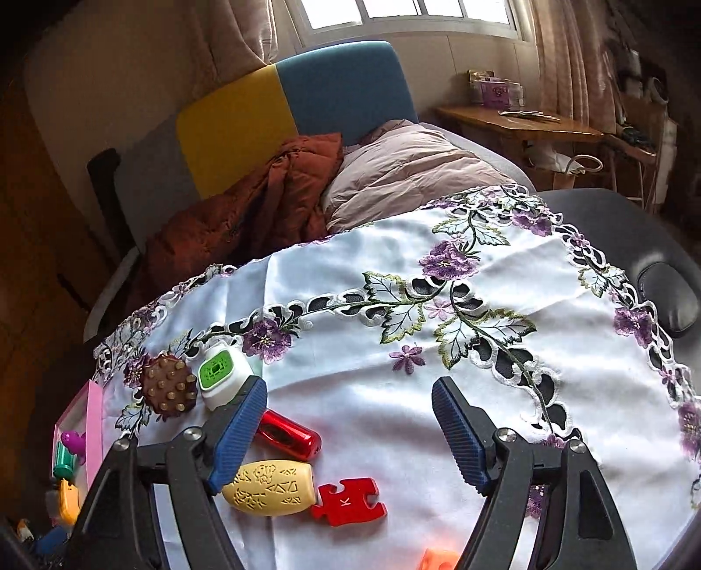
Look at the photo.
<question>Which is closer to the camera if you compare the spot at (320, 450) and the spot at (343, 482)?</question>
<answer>spot at (343, 482)</answer>
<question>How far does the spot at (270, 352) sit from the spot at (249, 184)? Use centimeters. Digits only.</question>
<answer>51</answer>
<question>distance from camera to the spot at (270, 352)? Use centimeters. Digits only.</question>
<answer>25</answer>
